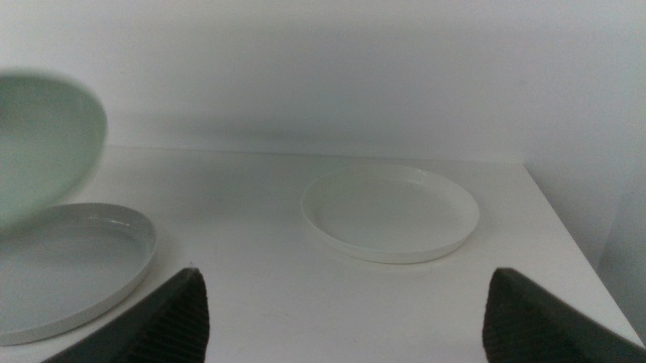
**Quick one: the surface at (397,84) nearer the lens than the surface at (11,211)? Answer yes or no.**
No

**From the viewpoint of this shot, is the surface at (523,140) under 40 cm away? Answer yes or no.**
No

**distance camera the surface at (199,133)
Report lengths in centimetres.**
65.5

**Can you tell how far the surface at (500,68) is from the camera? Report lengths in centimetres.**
57.4

